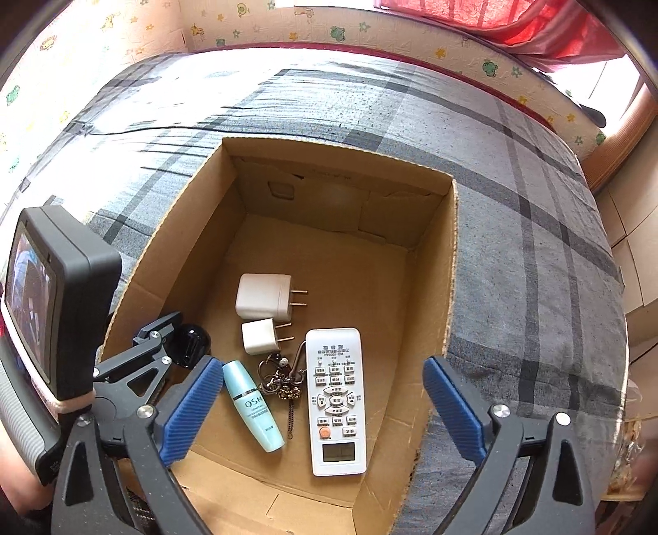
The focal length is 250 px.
distance camera the small white charger at (258, 337)
Answer in m. Answer in a sentence.

Looking through the camera, the small white charger at (258, 337) is about 0.213 metres away.

The spot at pixel (333, 204) is how far from the camera? Answer in m. Answer in a sentence.

From the lens, the spot at pixel (333, 204) is about 0.248 metres away.

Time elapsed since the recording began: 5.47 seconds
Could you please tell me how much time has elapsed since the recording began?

5.47 seconds have elapsed since the recording began.

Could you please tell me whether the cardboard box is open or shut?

The cardboard box is open.

Find the distance between the open cardboard box at (448, 268) and the camera. Answer in m. Answer in a sentence.

The open cardboard box at (448, 268) is at a depth of 0.153 metres.

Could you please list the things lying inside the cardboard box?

Two chargers, a bottle, a keychain, a remote

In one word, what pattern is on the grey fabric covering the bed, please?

Plaid

Depth reading at the large white charger at (265, 296)? Answer in m. Answer in a sentence.

Relative to the camera, the large white charger at (265, 296) sits at a depth of 0.226 metres.

